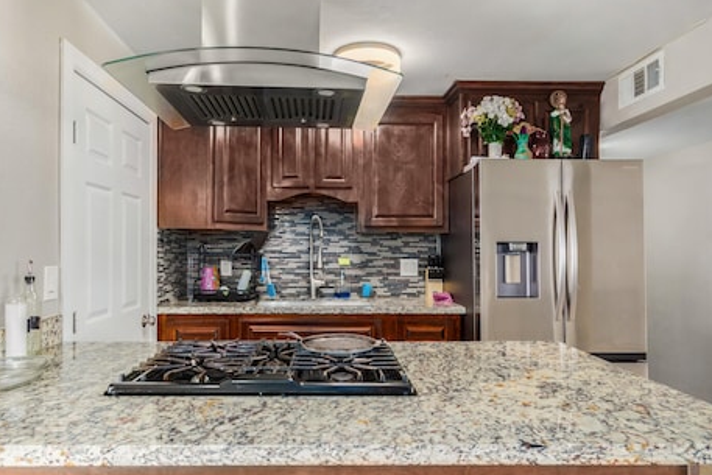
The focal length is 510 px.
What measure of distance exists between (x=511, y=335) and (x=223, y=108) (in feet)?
6.59

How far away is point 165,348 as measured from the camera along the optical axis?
5.63 ft

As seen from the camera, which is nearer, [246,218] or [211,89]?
[211,89]

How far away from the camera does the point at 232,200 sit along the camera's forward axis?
328cm

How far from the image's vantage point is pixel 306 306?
312 centimetres

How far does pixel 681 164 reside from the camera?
14.1 ft

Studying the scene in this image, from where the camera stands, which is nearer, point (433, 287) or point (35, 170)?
point (35, 170)

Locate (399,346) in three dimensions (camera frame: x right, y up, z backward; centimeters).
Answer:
(15, -39, -183)

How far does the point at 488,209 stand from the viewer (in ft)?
9.44

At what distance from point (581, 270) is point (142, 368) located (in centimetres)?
240

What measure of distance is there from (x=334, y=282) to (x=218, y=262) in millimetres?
846

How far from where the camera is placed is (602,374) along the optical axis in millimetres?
1435

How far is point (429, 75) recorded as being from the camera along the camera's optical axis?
3065mm

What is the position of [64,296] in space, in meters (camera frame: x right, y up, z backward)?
(-1.13, -0.23, -1.93)

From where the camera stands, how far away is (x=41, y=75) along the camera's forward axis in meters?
1.77

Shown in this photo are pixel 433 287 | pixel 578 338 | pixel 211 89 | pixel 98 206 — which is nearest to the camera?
pixel 211 89

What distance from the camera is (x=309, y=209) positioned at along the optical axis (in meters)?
3.69

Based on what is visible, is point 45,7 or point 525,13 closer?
point 45,7

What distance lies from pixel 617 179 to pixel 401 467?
2491mm

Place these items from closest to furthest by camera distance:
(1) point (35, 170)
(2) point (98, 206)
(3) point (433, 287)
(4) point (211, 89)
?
(4) point (211, 89)
(1) point (35, 170)
(2) point (98, 206)
(3) point (433, 287)

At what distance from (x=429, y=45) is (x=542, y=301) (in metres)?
1.50

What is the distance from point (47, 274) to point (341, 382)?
1.24m

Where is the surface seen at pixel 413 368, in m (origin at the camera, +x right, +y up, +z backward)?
(0.17, -0.38, -1.50)
